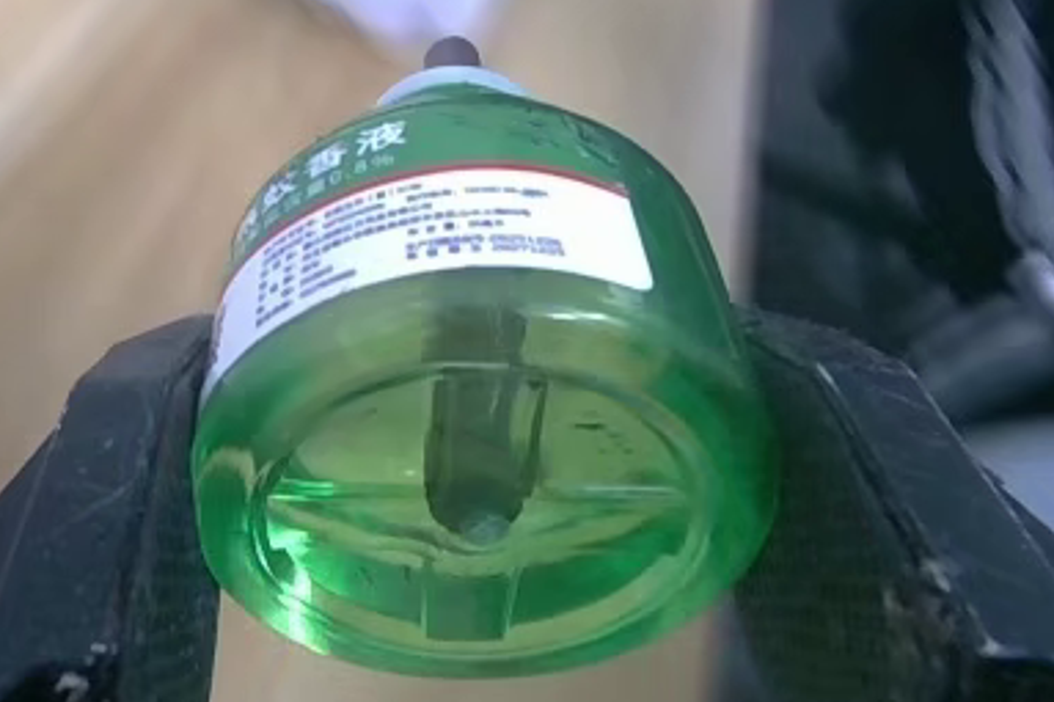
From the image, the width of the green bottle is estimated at 4 cm.
